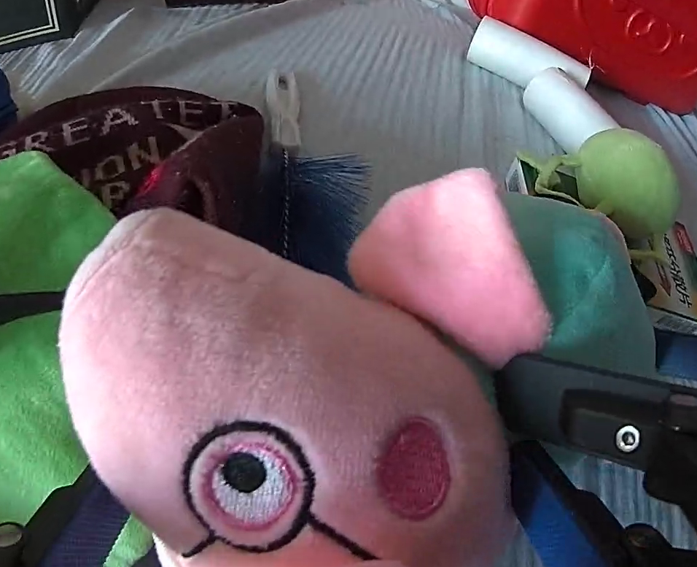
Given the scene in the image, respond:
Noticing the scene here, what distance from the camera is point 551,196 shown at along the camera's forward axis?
21.1 cm

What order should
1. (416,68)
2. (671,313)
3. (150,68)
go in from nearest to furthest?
(671,313), (150,68), (416,68)

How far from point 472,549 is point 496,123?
277mm

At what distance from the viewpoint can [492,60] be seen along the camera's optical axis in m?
0.318

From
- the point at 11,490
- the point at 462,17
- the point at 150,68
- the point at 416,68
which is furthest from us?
the point at 462,17

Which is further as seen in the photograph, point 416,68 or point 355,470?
point 416,68

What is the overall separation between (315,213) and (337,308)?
5.01 inches

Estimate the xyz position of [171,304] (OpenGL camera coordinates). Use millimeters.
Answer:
(-26, -3, -64)

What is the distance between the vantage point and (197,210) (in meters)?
0.128

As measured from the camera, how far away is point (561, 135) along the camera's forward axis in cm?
27.6

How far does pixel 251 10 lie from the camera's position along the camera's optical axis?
12.91 inches

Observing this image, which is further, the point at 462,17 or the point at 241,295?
the point at 462,17

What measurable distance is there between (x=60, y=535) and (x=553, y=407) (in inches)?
4.06

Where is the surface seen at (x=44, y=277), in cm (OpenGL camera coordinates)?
(-8.6, 0.3, -10.7)

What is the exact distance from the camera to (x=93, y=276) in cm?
6.1

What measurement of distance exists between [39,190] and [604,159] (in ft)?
0.806

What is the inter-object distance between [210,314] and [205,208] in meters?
0.072

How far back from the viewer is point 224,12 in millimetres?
325

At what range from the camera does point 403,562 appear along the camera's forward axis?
0.236 feet

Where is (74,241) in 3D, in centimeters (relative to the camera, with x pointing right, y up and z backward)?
(-8.2, 1.4, -11.7)

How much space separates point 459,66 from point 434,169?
0.153m

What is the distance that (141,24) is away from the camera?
0.302m

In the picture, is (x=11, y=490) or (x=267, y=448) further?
(x=11, y=490)
